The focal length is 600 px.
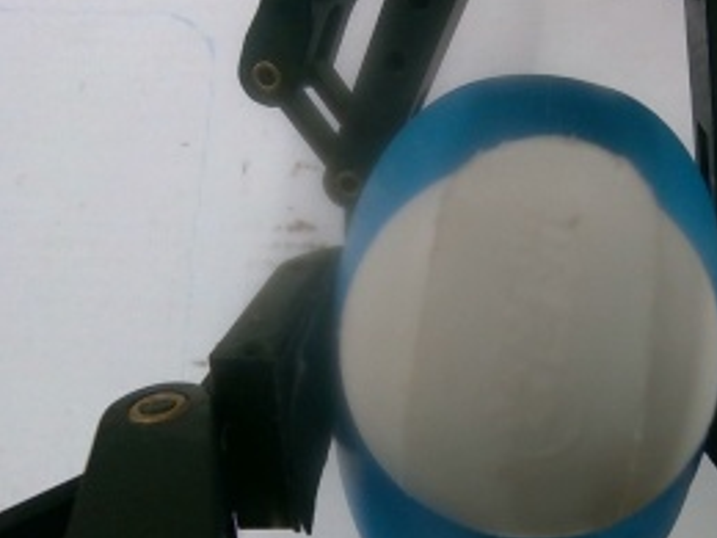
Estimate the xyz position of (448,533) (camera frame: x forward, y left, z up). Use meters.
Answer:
(0.074, -0.011, -0.033)

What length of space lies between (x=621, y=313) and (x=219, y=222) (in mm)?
314

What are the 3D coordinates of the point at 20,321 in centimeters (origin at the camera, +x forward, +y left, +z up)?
(38.0, 19.4, -3.1)

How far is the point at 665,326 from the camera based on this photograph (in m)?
0.058

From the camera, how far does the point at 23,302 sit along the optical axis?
38.0 centimetres

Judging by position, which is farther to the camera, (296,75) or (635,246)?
(296,75)

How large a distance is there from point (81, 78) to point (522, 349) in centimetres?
38.5

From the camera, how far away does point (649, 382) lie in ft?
0.193

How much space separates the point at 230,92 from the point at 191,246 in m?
0.091

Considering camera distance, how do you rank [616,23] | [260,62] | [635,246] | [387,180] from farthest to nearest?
1. [616,23]
2. [260,62]
3. [387,180]
4. [635,246]

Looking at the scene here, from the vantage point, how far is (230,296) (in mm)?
349

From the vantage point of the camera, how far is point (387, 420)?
0.215 ft

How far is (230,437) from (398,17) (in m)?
0.065

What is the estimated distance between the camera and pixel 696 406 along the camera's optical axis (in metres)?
0.059

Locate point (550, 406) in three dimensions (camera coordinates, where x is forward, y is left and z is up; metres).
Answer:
(0.060, -0.020, -0.014)

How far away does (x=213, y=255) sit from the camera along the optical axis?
353 mm

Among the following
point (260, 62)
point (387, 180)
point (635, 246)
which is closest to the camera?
point (635, 246)

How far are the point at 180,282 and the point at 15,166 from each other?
12.7 centimetres

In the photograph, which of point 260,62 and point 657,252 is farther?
point 260,62

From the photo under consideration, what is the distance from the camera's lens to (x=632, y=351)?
0.059m

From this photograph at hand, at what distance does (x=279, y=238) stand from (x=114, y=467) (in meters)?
0.281

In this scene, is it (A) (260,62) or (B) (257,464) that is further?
(A) (260,62)

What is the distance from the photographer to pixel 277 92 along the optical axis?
105mm
